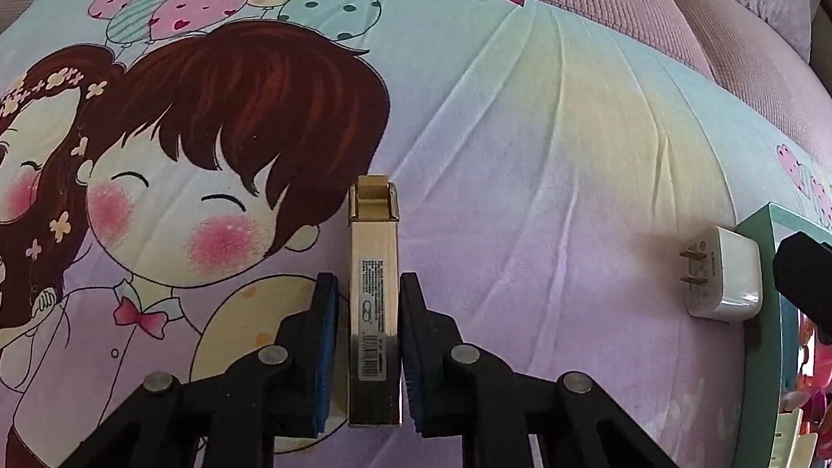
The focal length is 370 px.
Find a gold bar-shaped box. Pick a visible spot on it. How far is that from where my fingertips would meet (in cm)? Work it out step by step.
Where the fingertips would meet: at (361, 287), depth ≈ 13.1 cm
Gold bar-shaped box: at (375, 360), depth ≈ 9.7 cm
Forward = object depth - fingertip depth = 9.7 - 13.1 = -3.4 cm
Right of the fingertips ≈ 0.4 cm
Down from the fingertips ≈ 1.3 cm
Straight-line distance = √(forward² + right² + down²) = √((-3.4)² + 0.4² + 1.3²) = 3.7 cm
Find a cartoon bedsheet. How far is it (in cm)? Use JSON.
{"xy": [122, 203], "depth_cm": 13.4}
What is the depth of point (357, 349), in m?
0.098
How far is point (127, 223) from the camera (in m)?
0.131
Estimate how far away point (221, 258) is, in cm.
12.8
